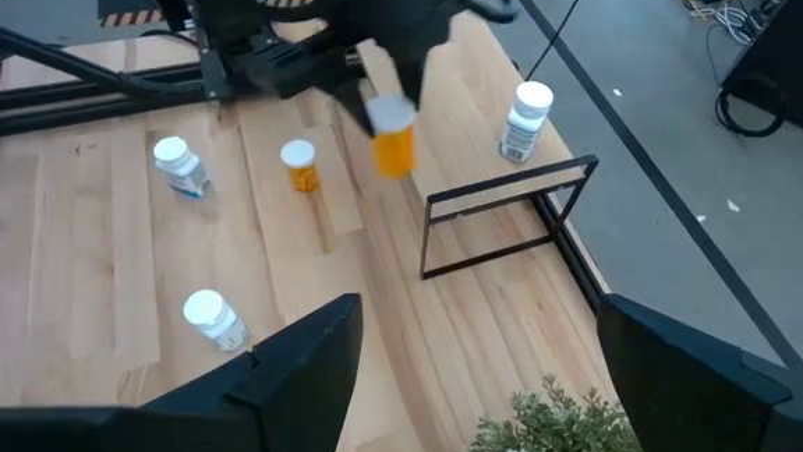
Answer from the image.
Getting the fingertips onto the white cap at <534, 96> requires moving 8.5 centimetres to the right, 2.2 centimetres up and 39.8 centimetres forward.
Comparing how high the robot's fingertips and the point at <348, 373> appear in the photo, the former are higher.
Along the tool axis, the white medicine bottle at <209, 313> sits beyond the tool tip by 31.5 centimetres.
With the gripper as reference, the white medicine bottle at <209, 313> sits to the left.
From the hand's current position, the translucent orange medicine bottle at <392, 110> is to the left.
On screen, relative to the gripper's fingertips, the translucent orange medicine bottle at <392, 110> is higher.
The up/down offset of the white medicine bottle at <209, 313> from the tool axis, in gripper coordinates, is 18.9 centimetres down.
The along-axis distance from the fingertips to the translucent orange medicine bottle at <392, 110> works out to 30.9 centimetres.
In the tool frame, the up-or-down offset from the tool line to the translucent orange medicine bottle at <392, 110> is 1.6 centimetres up.
